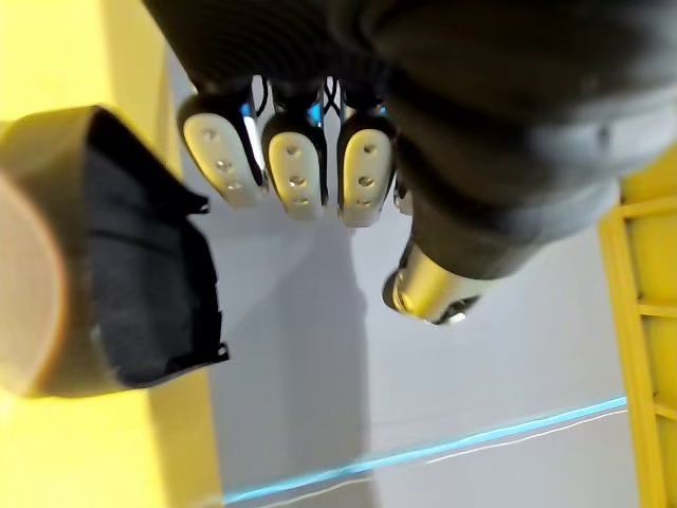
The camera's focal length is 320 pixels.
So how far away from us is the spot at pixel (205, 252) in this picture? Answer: About 32.7 cm
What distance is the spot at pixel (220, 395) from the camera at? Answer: About 64.4 cm
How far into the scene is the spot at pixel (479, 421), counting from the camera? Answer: About 80.1 cm
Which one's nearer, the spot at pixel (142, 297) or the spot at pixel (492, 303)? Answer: The spot at pixel (142, 297)
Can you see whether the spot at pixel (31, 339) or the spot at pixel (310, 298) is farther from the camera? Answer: The spot at pixel (310, 298)
